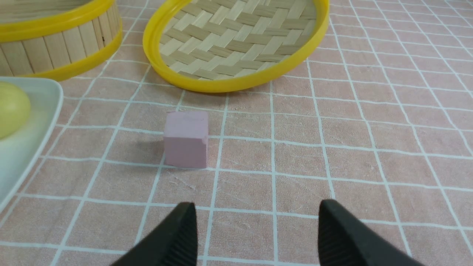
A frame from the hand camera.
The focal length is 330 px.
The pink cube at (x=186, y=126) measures 3.5 cm across.
